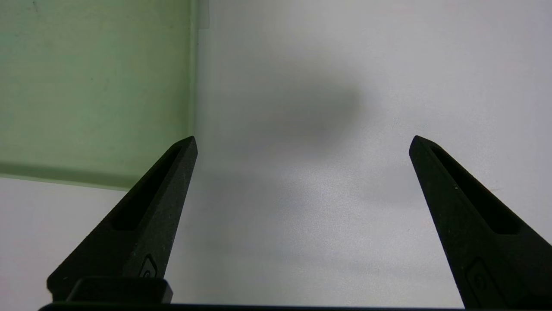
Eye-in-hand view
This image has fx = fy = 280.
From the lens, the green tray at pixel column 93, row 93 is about 19.0 cm away.
